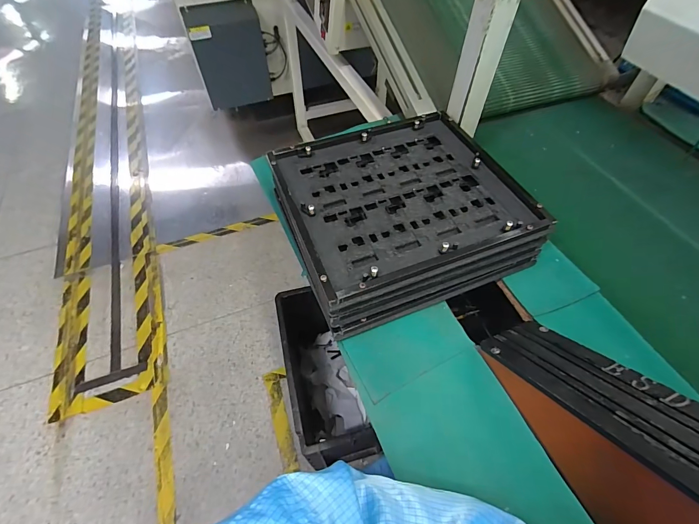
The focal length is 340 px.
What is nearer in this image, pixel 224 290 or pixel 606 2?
pixel 606 2

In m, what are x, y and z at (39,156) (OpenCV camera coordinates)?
(-1.519, -0.520, 1.690)

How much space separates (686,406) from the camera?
26.5 cm

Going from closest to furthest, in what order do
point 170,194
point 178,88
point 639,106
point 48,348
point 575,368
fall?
1. point 575,368
2. point 639,106
3. point 48,348
4. point 170,194
5. point 178,88

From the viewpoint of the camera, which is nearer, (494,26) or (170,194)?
(494,26)

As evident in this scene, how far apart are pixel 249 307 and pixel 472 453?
0.99m

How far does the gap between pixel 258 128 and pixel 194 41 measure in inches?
22.01

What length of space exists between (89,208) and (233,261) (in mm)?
740

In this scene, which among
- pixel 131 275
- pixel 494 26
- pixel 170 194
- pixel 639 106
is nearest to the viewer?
pixel 494 26

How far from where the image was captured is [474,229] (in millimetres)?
425

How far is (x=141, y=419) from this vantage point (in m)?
1.01

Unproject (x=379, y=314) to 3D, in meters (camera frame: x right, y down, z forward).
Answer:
(0.035, 0.062, 0.409)

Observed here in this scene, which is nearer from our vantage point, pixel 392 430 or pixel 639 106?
pixel 392 430

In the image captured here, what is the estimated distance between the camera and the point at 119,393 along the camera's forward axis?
105.8 cm

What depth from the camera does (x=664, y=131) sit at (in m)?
0.60

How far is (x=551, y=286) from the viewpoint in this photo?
45.0cm

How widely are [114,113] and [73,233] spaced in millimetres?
891

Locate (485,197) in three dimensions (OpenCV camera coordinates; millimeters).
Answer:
(180, -85, 457)

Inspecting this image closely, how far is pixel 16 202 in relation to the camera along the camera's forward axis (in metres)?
1.51

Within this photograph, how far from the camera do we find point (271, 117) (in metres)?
1.90

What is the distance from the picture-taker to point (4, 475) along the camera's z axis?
36.57 inches

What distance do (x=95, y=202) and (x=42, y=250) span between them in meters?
0.28

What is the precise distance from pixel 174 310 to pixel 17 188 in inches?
41.94
